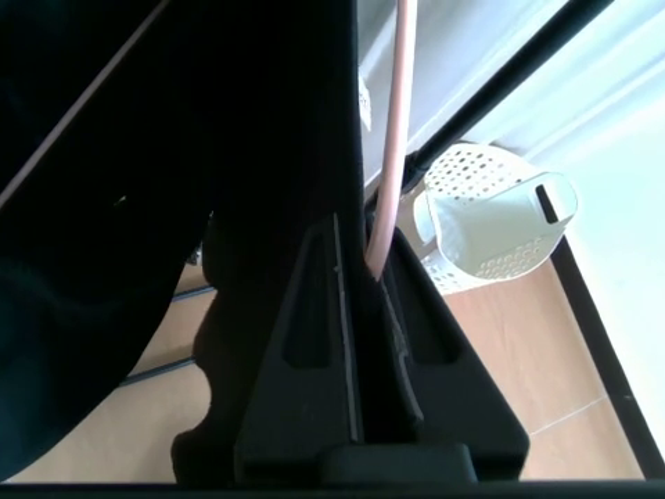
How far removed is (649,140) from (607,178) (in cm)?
16.4

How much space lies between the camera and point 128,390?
3.533 ft

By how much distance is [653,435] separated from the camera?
138.3 cm

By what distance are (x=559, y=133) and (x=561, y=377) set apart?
0.786 meters

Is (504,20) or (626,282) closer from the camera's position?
(504,20)

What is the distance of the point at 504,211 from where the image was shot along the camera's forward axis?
1.382m

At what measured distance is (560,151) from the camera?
1.298 meters

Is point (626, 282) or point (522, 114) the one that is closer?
point (522, 114)

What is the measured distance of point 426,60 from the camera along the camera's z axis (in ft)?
2.315

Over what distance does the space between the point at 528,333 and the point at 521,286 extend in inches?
6.38

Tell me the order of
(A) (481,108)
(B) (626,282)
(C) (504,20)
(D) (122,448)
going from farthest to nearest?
(B) (626,282) > (D) (122,448) > (C) (504,20) > (A) (481,108)

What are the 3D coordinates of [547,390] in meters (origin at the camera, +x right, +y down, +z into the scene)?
(0.682, 0.446, 1.437)

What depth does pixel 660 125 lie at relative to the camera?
1214 millimetres

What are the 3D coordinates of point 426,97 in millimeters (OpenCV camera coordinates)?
(163, -266, 791)

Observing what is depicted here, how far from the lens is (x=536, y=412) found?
1.401 metres

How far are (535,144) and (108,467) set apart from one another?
1.352 m

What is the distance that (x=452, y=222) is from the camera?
4.940 ft

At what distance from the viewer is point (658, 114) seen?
1195mm

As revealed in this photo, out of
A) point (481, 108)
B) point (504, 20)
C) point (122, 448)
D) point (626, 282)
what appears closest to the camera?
point (481, 108)

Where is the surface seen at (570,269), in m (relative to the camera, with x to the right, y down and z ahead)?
(0.821, 0.069, 1.573)

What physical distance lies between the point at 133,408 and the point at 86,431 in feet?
0.360

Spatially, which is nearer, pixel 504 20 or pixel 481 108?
pixel 481 108

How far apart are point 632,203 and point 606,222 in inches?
4.21
